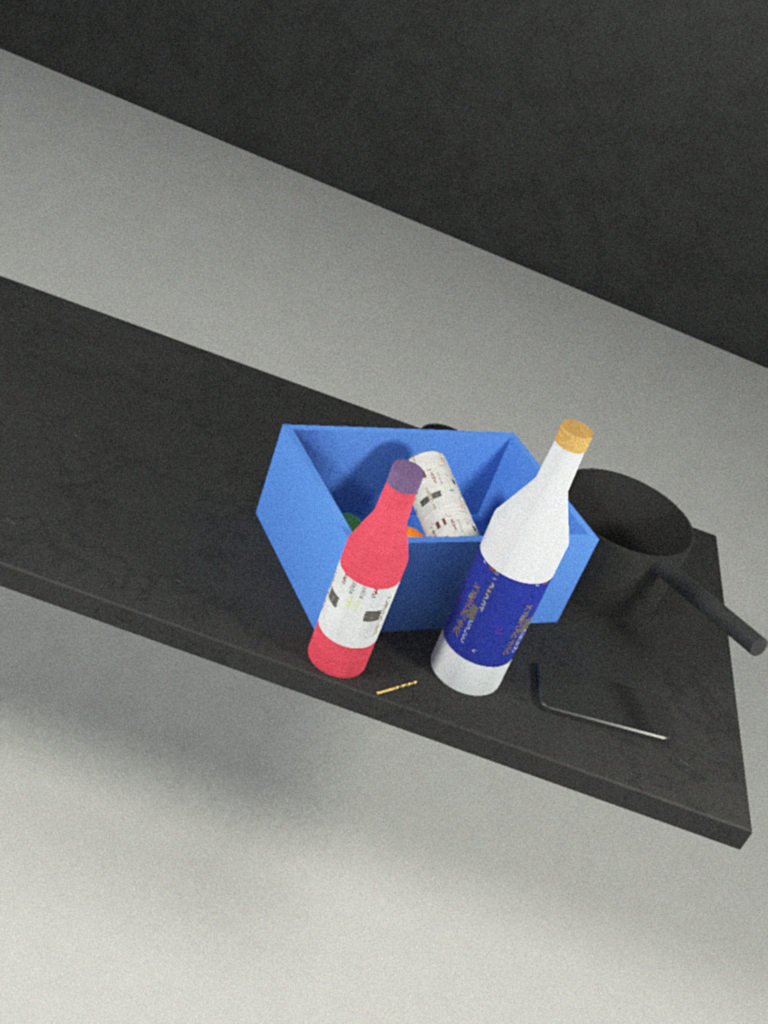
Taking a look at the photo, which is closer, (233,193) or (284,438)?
(284,438)

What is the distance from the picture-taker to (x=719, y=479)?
3578 mm

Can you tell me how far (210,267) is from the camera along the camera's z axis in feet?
12.085

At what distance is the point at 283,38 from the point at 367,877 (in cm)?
330.7

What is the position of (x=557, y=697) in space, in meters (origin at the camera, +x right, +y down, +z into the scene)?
(0.178, 0.191, 1.244)

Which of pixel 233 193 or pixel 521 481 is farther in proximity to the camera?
pixel 233 193

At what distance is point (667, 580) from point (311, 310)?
2472mm

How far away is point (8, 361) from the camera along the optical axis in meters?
1.452

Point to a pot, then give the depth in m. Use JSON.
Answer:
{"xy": [635, 574], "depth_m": 1.367}

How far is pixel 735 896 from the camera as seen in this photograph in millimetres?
2226

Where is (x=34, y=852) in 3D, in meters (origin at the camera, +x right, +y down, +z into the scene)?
(-0.534, 0.520, 1.850)

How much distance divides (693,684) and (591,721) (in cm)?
17.6

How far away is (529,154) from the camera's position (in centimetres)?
429.9

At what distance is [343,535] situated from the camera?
1.168 m

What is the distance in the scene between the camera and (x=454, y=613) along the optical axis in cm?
119.8

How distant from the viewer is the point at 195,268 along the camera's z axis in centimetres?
364.6

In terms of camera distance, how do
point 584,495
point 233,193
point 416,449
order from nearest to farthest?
1. point 416,449
2. point 584,495
3. point 233,193

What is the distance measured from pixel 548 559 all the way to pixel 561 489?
6.9 cm
